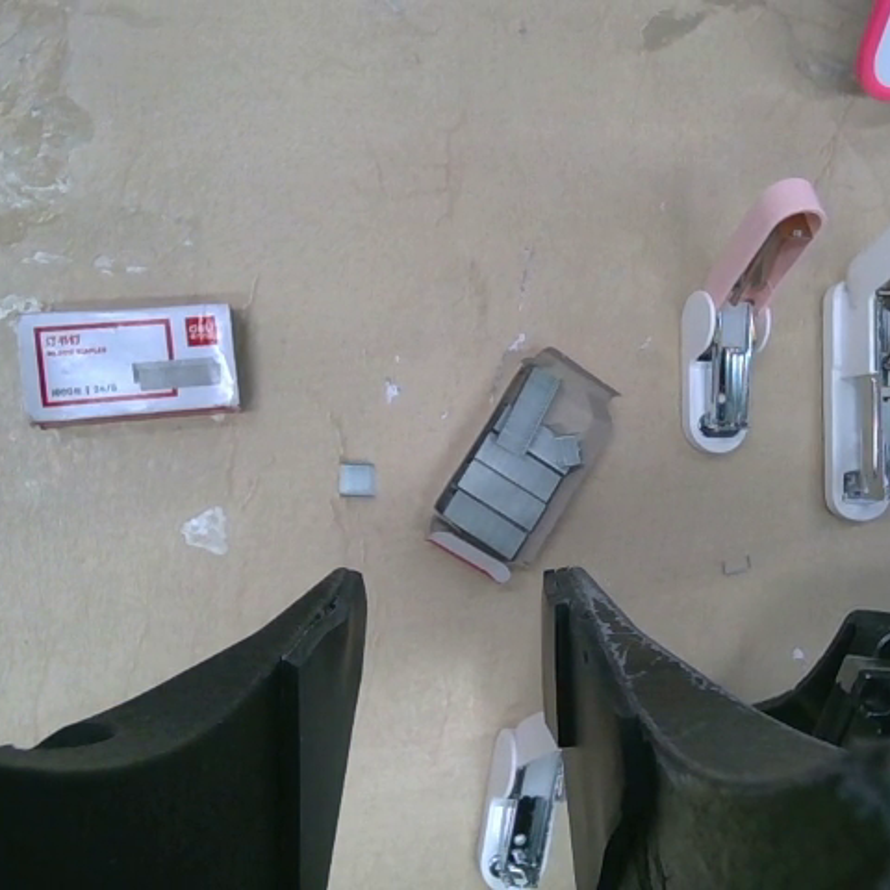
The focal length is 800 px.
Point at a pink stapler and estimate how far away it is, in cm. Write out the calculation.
Position in the image: (720, 338)
Edge pixels: (690, 440), (784, 180)
Apparent size = √((784 - 690)² + (440 - 180)²) = 276 px
Physical size ≈ 10.7 cm
Depth = focal length × physical size / apparent size = 800 × 10.7 / 276 = 31.0 cm
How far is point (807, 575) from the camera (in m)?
0.352
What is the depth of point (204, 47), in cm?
29.1
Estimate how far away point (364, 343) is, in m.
0.305
